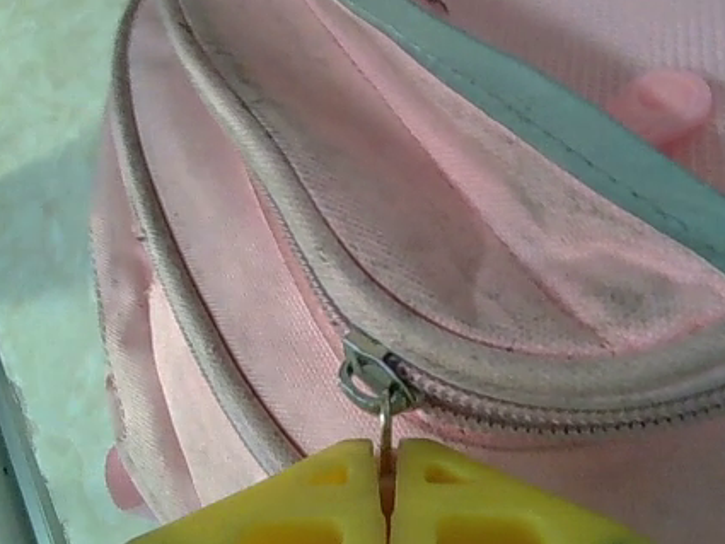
Operator: In this picture, how far from the camera is the surface at x=717, y=480?
Robot: 11.7 centimeters
Operator: Based on this photo, what's the distance between the surface at x=686, y=208 and the surface at x=633, y=246?
Robot: 1.2 centimeters
Operator: Out of the surface at x=686, y=208 and the surface at x=17, y=231, which one is the farther away?
Robot: The surface at x=17, y=231
Operator: From this vantage point, how far off is the surface at x=633, y=391?
Robot: 11.0 centimeters
Operator: Distance of the surface at x=623, y=173 from the lens?
Robot: 12.5 centimeters
Operator: More than 20 centimeters between the camera and the surface at x=591, y=449?
Robot: No
